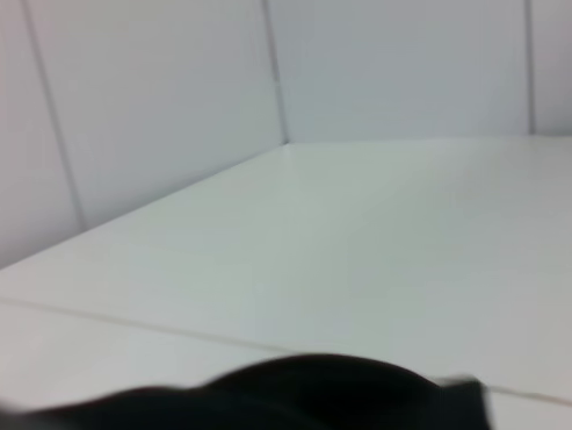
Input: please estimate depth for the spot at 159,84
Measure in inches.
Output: Maybe 38.1 inches.
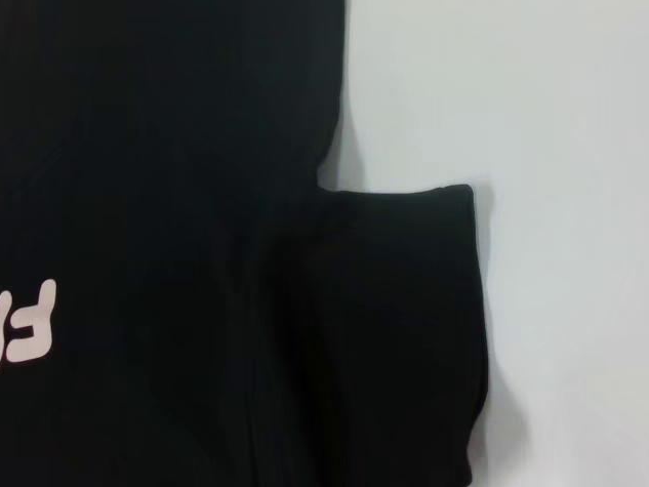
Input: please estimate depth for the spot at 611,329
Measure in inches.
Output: Maybe 9.3 inches.
